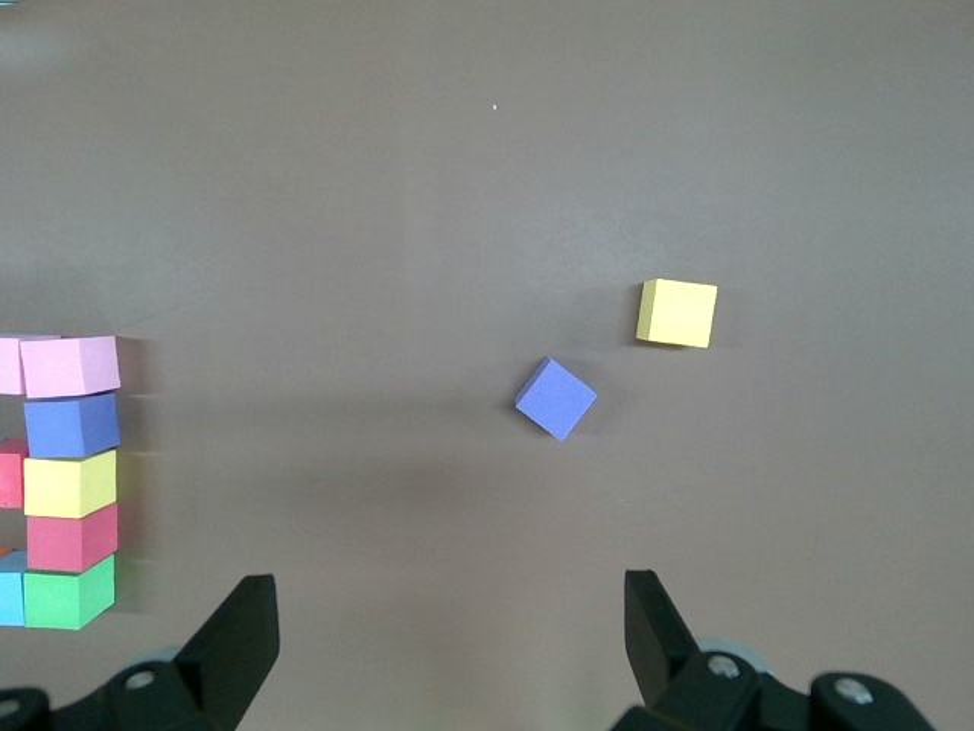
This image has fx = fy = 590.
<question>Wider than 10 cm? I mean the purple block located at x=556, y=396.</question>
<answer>no</answer>
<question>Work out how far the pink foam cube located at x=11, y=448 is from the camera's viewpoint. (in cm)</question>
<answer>64.2</answer>
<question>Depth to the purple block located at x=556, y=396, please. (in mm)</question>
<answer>595</answer>
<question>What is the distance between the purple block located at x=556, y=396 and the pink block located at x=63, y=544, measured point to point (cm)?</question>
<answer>55.0</answer>
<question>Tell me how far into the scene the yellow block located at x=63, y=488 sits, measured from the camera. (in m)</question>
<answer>0.619</answer>
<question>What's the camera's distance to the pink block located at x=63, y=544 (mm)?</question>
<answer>626</answer>
